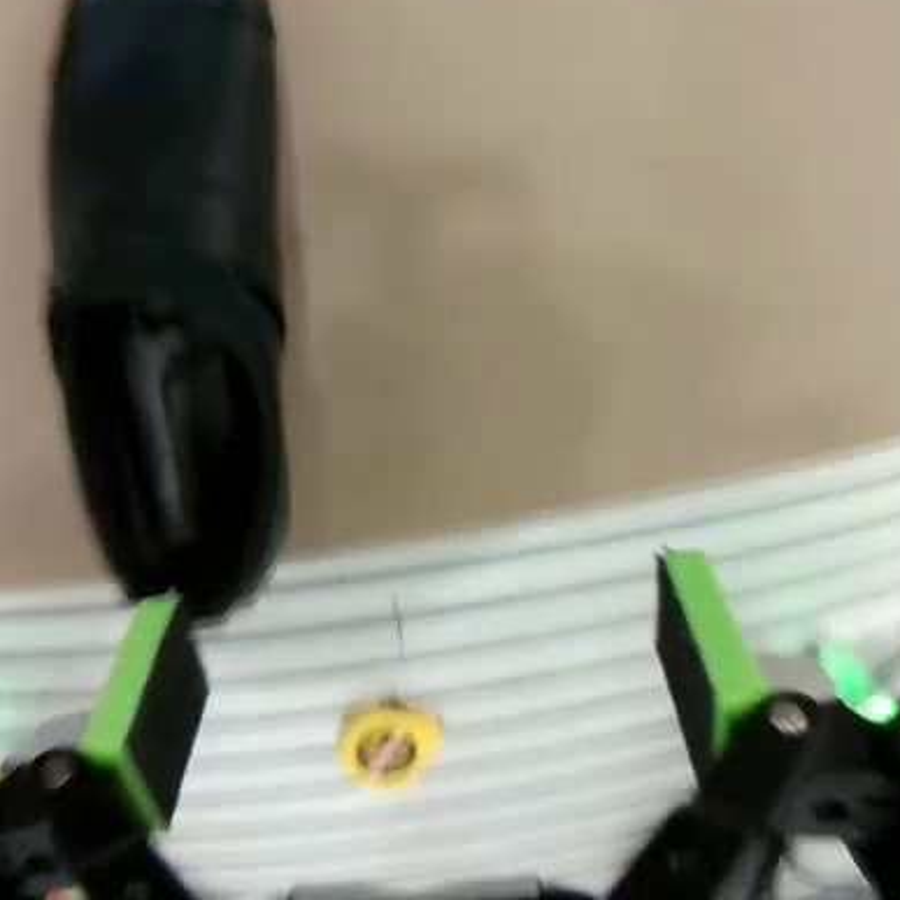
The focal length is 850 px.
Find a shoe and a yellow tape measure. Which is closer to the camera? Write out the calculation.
Shoe: pixel (166, 301), depth ≈ 23.5 cm
Yellow tape measure: pixel (389, 738), depth ≈ 49.8 cm
Compare the depths: 23.5 < 49.8
Answer: shoe
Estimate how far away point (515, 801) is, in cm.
53.9
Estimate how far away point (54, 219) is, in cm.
26.3
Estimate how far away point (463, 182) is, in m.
0.335
